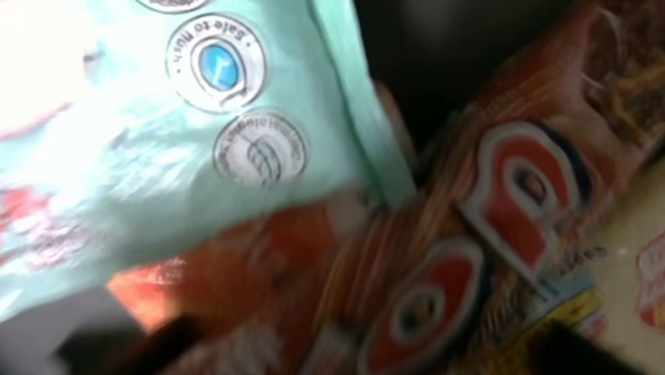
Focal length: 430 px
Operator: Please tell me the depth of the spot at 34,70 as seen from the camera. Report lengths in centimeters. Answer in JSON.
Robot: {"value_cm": 6.7}
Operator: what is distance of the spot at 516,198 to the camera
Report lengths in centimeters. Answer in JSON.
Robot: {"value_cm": 7.8}
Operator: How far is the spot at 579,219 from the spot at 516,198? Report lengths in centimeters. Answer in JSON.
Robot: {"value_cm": 1.8}
